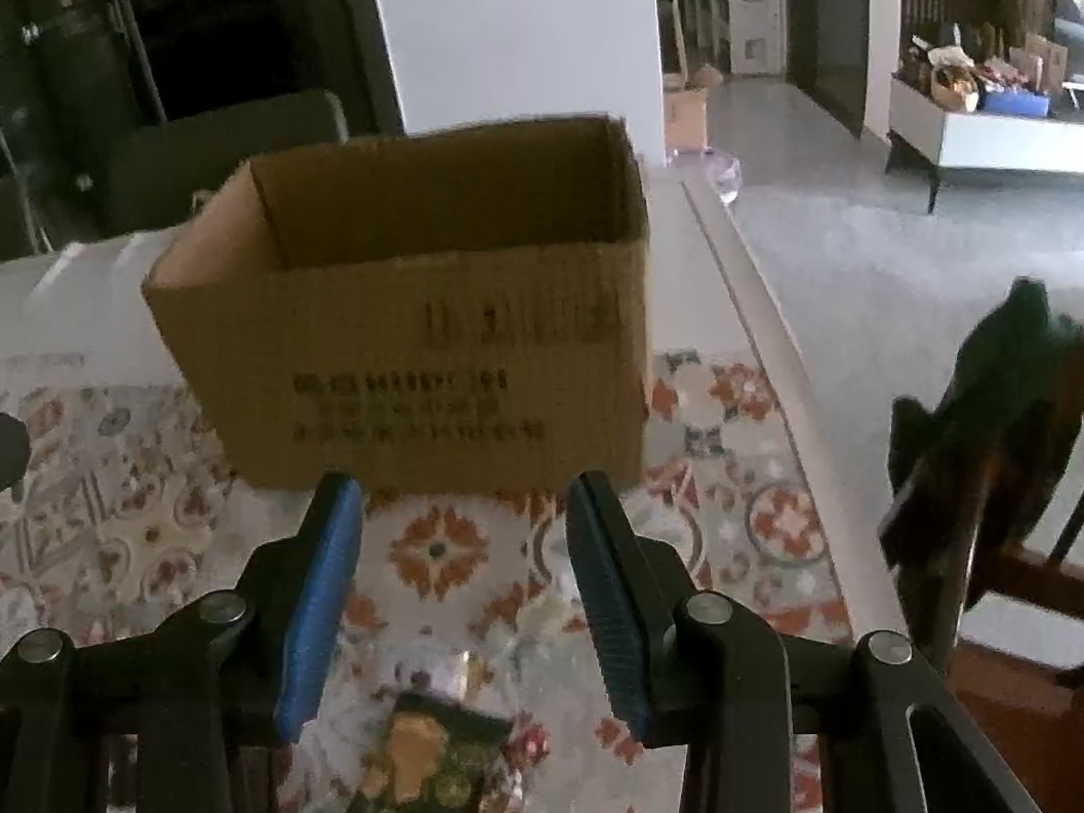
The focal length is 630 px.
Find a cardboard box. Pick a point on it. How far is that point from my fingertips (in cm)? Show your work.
Where the fingertips would meet: pixel (469, 492), depth ≈ 12.9 cm
Cardboard box: pixel (429, 312), depth ≈ 25.2 cm
Ahead = object depth − fingertip depth = 25.2 − 12.9 = 12.3 cm
Right of the fingertips ≈ -1.5 cm
Down from the fingertips ≈ -3.9 cm
Total distance = √(ahead² + right² + down²) = √(12.3² + (-1.5)² + (-3.9)²) = 13.0 cm
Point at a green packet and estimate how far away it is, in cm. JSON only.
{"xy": [411, 812], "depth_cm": 19.0}
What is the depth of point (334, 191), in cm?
38.5
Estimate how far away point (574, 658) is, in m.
0.248
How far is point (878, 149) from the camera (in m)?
2.084
